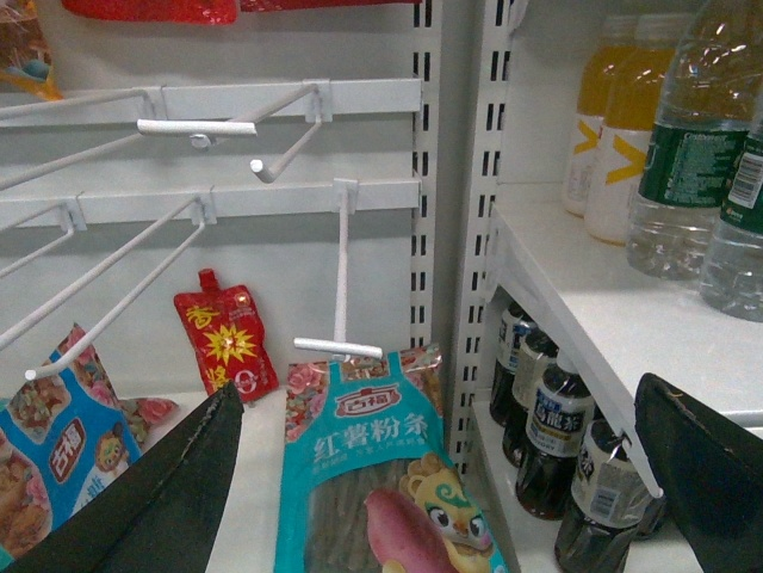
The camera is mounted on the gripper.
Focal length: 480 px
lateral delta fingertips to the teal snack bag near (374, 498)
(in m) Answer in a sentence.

In the left-right direction, the teal snack bag near (374, 498) is displaced from the claw by 0.024 m to the left.

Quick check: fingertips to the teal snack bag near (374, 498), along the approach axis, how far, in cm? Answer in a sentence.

Along where the gripper points, the separation between its tips and the teal snack bag near (374, 498) is 19.8 cm.

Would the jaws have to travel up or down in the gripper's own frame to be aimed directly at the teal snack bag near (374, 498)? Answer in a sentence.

To aim directly at the teal snack bag near (374, 498), the end effector must shift, in its own frame, down.

